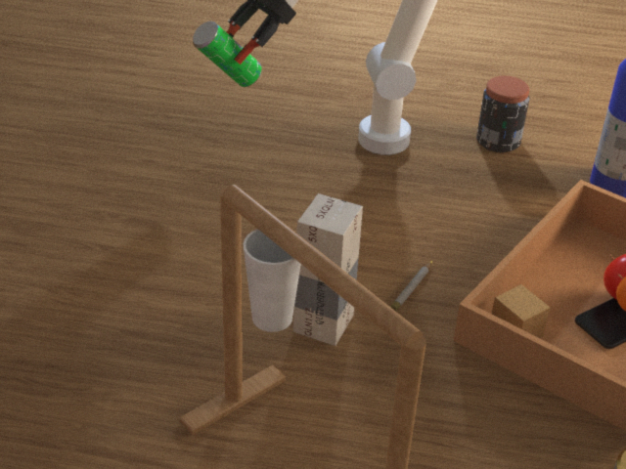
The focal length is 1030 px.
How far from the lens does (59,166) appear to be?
185.5cm

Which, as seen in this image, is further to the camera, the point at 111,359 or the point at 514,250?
the point at 514,250

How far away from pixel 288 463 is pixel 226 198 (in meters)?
0.384

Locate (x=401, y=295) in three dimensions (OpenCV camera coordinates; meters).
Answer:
(0.137, 0.095, 1.604)

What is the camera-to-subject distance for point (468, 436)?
140.6 centimetres

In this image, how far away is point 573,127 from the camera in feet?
6.626

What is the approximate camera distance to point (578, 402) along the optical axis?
1.452 m

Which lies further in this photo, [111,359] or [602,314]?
[602,314]

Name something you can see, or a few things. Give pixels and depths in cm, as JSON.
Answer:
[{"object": "can", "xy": [226, 54], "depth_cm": 174.3}]

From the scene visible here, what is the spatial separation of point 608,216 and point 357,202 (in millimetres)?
426

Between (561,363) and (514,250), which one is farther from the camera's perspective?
(514,250)

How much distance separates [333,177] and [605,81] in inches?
26.98

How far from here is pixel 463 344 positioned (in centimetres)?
153.9

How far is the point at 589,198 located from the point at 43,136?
3.258ft

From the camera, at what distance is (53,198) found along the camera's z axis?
178.1 centimetres

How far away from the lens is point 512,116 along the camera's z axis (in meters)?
1.885

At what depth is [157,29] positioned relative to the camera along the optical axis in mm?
2264

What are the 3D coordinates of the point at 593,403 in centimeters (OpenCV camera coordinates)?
(38.9, 23.4, 143.5)
